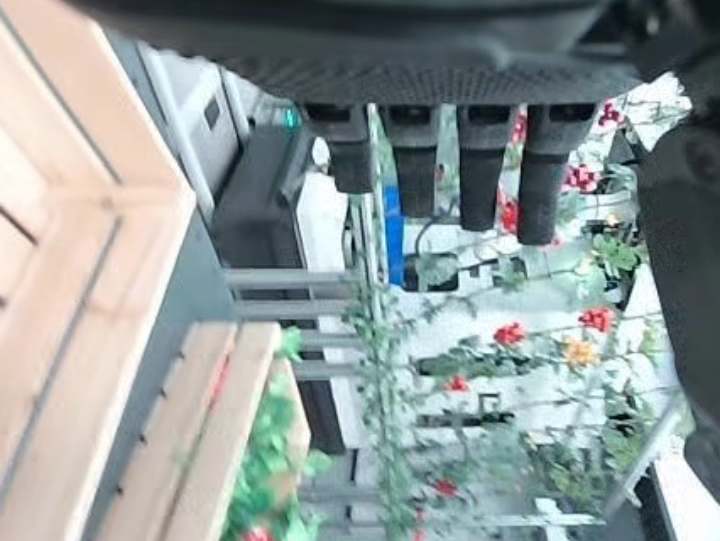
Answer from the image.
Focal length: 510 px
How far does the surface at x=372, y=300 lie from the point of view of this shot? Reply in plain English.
The camera is 128.3 centimetres from the surface at x=372, y=300.
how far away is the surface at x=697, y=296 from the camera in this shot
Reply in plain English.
It's about 7.2 centimetres away.
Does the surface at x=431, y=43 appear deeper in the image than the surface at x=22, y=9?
no
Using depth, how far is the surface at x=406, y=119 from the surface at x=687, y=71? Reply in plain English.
They're about 8.0 centimetres apart.
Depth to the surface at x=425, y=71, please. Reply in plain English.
Approximately 7.0 centimetres.
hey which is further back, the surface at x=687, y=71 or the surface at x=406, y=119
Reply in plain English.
The surface at x=406, y=119 is deeper.
